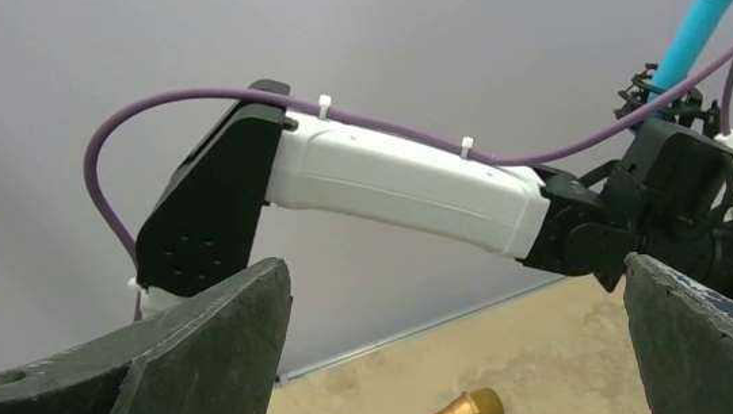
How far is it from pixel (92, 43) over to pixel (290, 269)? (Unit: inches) 13.5 inches.
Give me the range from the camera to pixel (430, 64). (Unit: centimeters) 73.7 centimeters.
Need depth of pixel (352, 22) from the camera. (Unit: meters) 0.694 meters.
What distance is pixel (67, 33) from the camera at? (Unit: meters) 0.633 meters.
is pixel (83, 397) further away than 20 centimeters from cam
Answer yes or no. No.
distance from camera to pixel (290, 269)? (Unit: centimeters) 79.5 centimeters.
